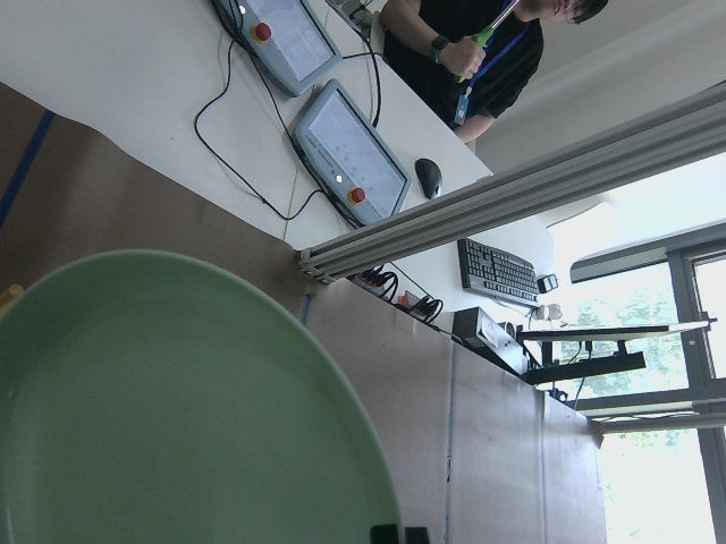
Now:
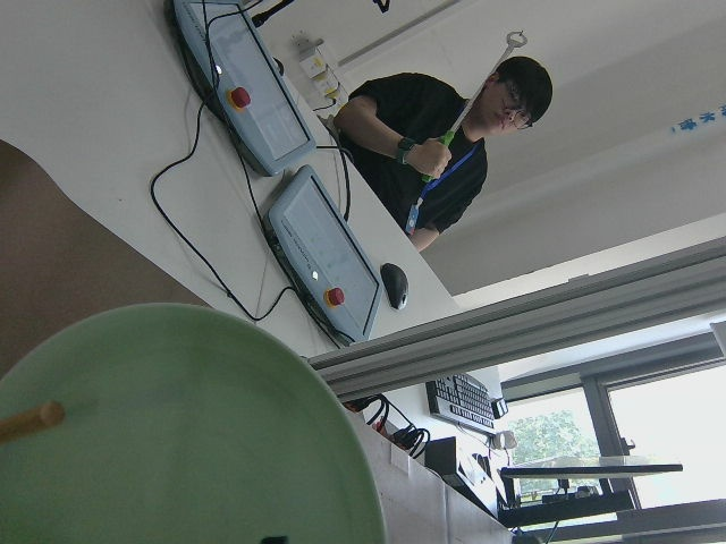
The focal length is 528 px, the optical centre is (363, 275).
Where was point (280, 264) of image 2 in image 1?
[309, 172]
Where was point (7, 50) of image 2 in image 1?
[77, 38]
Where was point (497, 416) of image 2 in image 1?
[543, 291]
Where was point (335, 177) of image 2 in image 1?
[367, 83]
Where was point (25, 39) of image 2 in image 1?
[87, 25]
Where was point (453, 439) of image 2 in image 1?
[476, 308]
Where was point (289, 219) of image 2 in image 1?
[314, 132]
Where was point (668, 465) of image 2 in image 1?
[656, 329]
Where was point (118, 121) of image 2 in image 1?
[163, 75]
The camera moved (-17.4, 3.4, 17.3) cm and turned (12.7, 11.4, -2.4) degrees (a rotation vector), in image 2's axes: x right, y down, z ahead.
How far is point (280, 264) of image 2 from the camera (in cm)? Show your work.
In image 1: (309, 172)
Lens distortion: small
Without the rotation = (309, 172) rotated by (-12.7, -11.4, 2.4) degrees = (203, 284)
Parallax in x = 203 − 280 = -77 px
Pixels from centre = 203 − 363 = -160 px
Depth = (focal length × move right − pixels from centre × move ahead) / parallax = (528 × (-17.4) − (-160) × 17.3) / (-77) = (-9187.2 − (-2768)) / (-77) = -6419.2 / (-77) = 83.4 cm
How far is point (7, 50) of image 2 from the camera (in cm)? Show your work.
In image 1: (77, 38)
Lens distortion: small
Without the rotation = (77, 38) rotated by (-12.7, -11.4, 2.4) degrees = (-38, 132)
Parallax in y = 132 − 50 = 82 px
Pixels from centre = 132 − 275 = -143 px
Depth = (focal length × move down − pixels from centre × move ahead) / parallax = (528 × 3.4 − (-143) × 17.3) / 82 = (1795.2 − (-2473.9)) / 82 = 4269.1 / 82 = 52.1 cm
